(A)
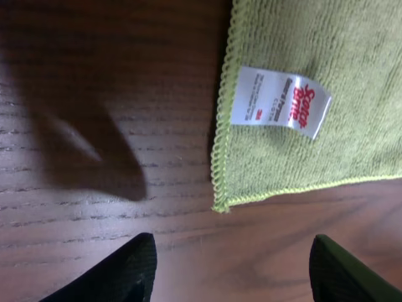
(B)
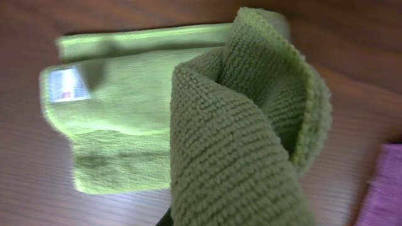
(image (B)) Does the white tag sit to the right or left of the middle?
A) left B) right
A)

